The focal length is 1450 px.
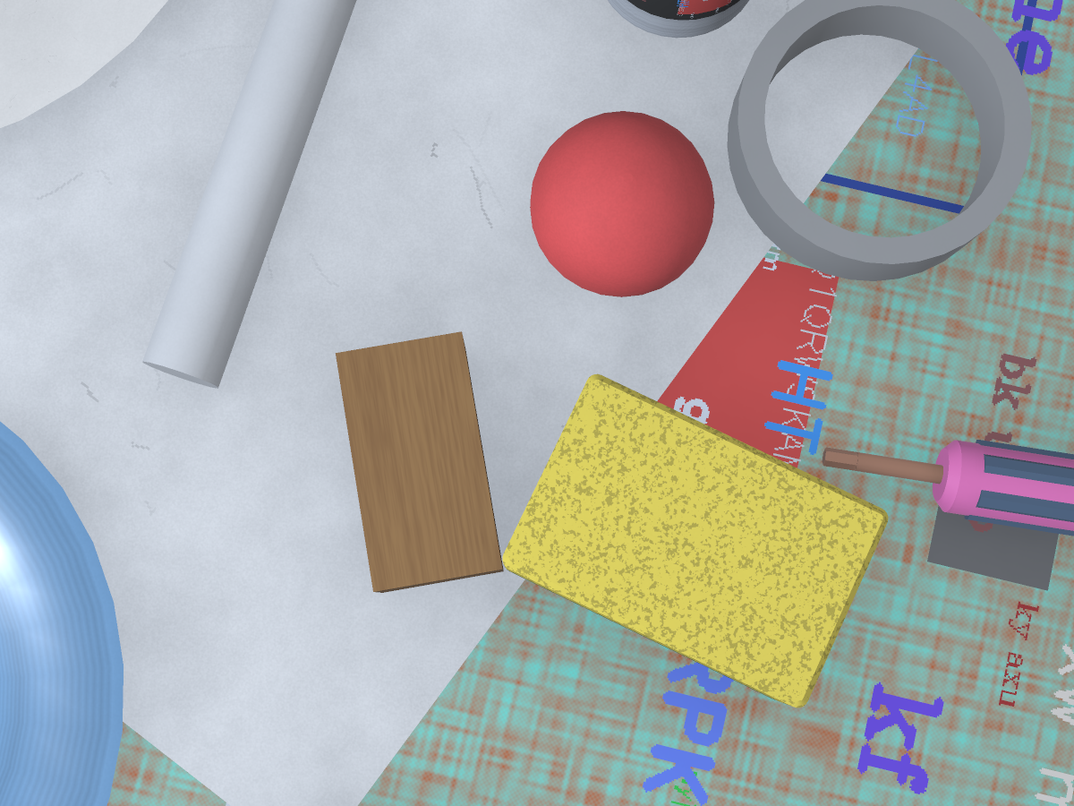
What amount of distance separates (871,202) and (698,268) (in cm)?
6.2

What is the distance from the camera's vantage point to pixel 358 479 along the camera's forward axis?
17.16 inches

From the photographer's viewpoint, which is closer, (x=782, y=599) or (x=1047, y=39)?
(x=782, y=599)

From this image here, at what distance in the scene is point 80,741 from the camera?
1.441 feet

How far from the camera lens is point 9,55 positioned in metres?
0.471

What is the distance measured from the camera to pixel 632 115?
43.6 centimetres

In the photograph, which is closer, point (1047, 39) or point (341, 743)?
point (341, 743)

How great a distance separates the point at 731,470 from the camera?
1.410 ft

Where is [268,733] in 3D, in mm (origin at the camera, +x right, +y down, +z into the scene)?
(-84, 103, 454)

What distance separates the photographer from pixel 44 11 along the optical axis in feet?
1.556

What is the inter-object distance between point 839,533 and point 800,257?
9.6cm

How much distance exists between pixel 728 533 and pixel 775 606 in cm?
2.5

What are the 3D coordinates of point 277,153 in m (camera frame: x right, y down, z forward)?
(-0.082, -0.078, 0.456)

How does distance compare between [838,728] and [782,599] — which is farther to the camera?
[838,728]

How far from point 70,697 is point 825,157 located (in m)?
0.295

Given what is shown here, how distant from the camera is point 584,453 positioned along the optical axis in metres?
0.430

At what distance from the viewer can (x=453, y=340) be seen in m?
0.442
